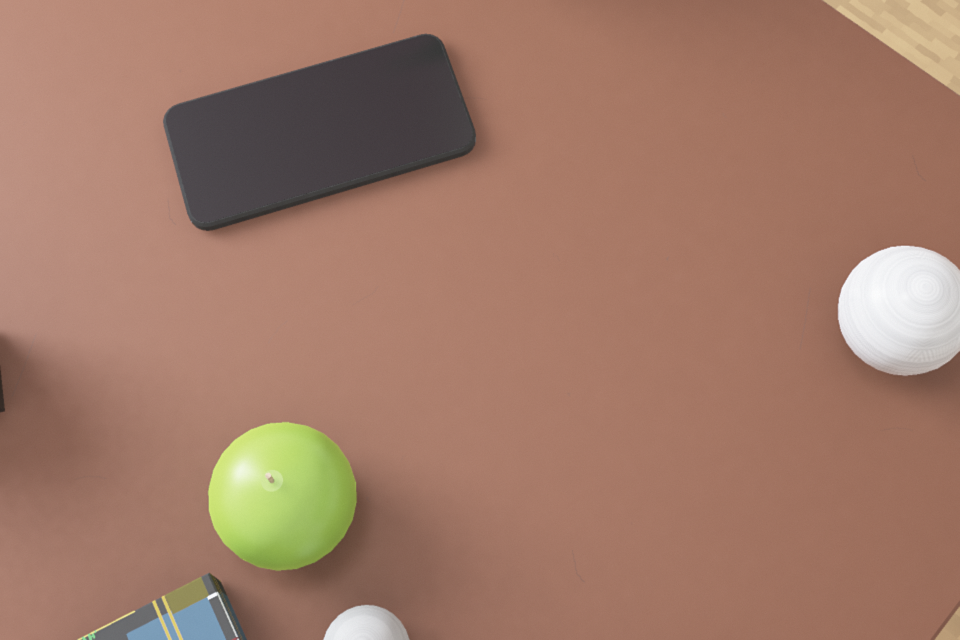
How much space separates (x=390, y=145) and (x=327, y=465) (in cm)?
19.2

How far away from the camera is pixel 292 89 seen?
27.14 inches

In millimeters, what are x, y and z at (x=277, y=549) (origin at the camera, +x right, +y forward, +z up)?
(-90, 562, -102)

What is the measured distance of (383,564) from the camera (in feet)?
2.00

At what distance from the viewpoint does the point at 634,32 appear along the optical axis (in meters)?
0.71

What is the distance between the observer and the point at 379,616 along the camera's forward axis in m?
0.57

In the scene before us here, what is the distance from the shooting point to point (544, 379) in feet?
2.10

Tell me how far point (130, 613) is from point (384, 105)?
29.2 centimetres

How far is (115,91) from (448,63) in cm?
18.5

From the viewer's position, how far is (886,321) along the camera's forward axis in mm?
591

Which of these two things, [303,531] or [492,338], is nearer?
[303,531]

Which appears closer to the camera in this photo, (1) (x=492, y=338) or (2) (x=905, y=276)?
(2) (x=905, y=276)

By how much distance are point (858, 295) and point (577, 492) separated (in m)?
0.16

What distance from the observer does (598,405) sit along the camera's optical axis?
63.5 cm

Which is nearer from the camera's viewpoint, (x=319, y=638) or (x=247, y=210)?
(x=319, y=638)

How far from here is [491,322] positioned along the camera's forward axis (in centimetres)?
65.1

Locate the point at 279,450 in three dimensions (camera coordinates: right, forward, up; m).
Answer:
(-0.090, 0.567, -0.058)
